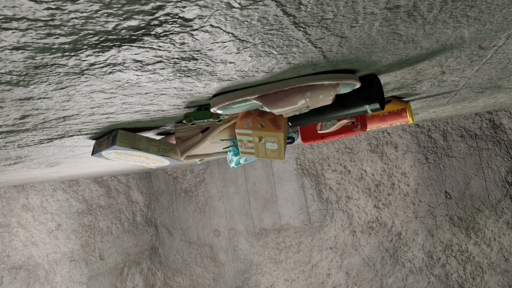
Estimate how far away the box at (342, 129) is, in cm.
106.3
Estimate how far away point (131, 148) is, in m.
0.924
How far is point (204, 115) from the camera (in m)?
0.717
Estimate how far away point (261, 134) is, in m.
0.716
